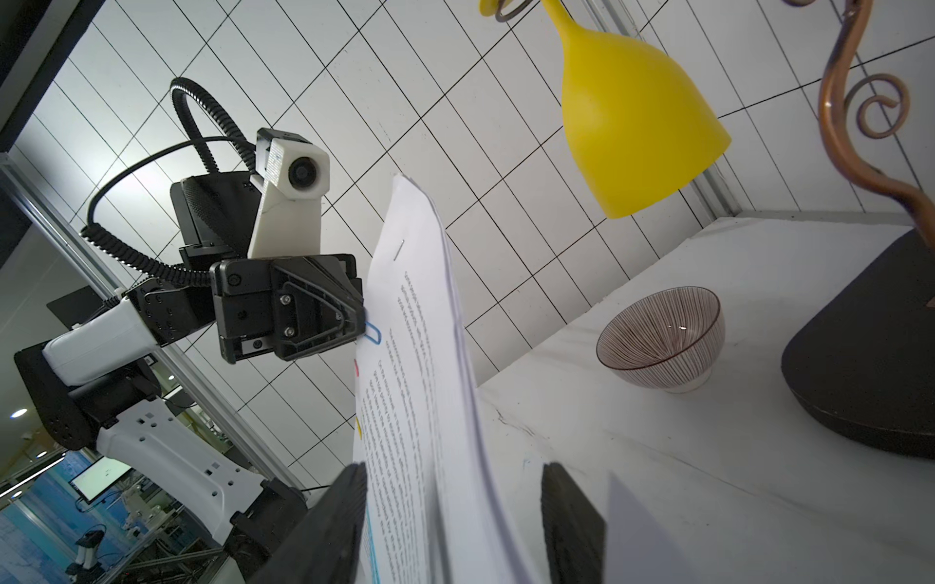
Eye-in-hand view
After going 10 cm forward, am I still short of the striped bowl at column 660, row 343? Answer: yep
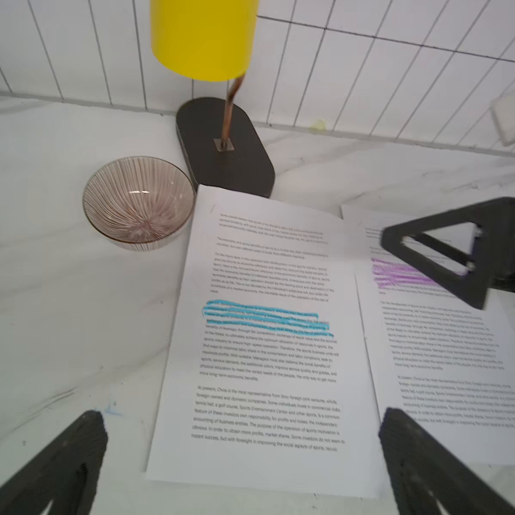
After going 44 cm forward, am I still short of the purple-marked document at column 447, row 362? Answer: nope
